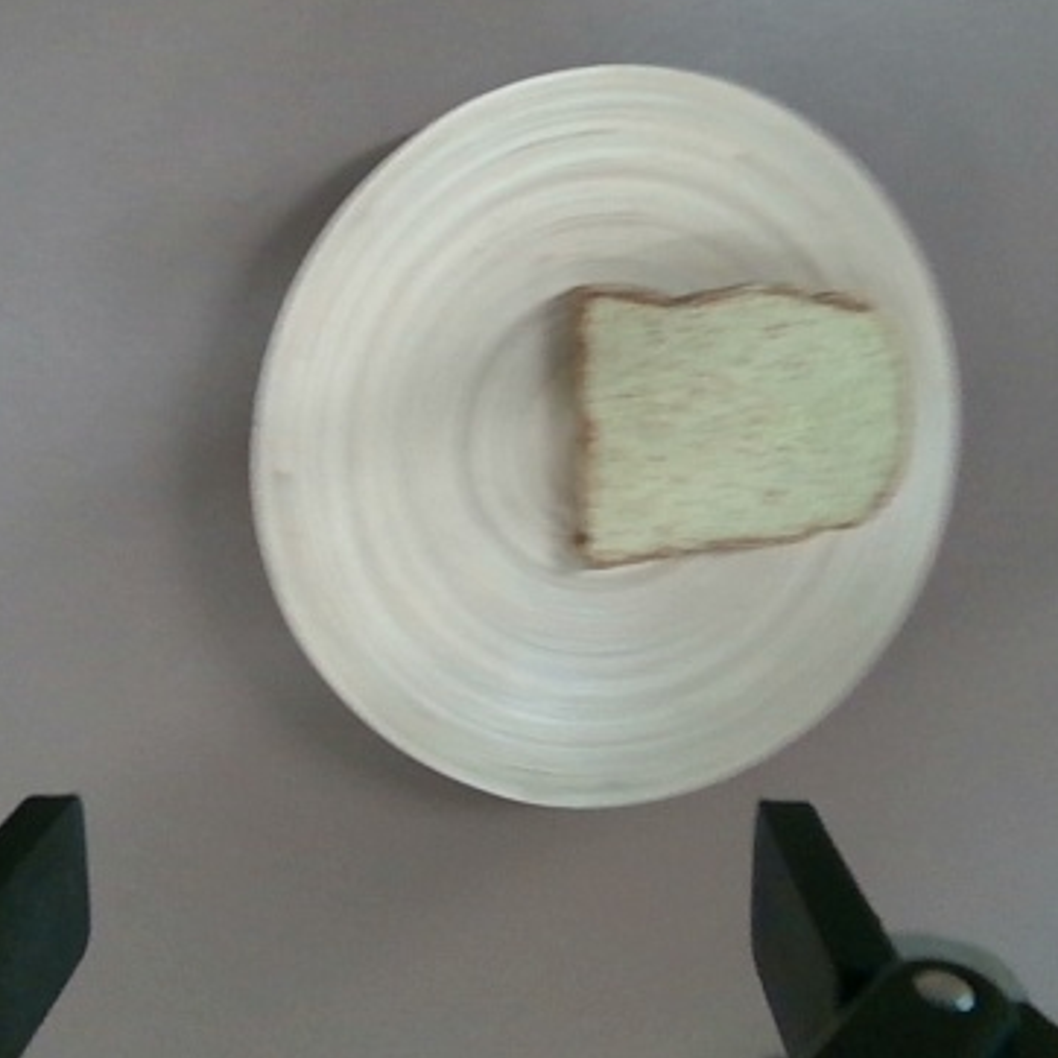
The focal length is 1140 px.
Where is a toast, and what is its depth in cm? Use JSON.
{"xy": [735, 422], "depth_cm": 47.9}
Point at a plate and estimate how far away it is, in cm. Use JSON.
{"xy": [425, 486], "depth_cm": 46.8}
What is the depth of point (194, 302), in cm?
44.8
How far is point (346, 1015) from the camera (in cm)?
50.3
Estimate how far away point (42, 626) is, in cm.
44.6
